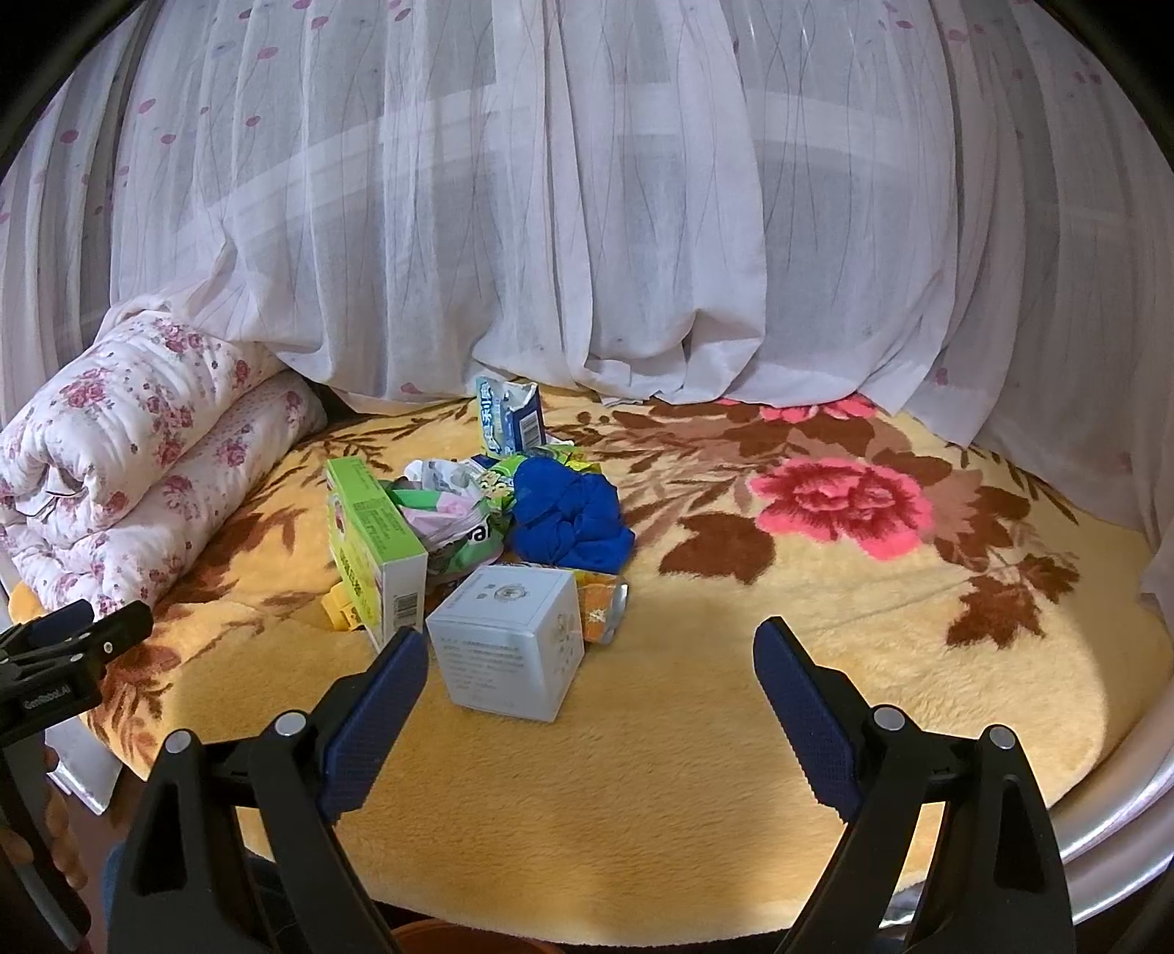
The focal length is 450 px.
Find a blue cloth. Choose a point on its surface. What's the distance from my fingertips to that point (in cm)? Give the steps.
Where the fingertips would meet: at (594, 634), depth ~ 12.9 cm
Blue cloth: at (569, 525), depth ~ 33.1 cm
Ahead = object depth - fingertip depth = 33.1 - 12.9 = 20.2 cm
Right of the fingertips ~ -1.7 cm
Down from the fingertips ~ -2.5 cm
Distance = sqrt(ahead**2 + right**2 + down**2) = sqrt(20.2**2 + (-1.7)**2 + (-2.5)**2) = 20.4 cm
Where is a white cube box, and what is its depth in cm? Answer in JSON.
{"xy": [506, 651], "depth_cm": 20.4}
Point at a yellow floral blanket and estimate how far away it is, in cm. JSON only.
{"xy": [661, 770], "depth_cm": 19.3}
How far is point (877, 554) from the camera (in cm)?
33.6
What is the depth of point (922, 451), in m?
0.46
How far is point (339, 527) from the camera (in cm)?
30.7
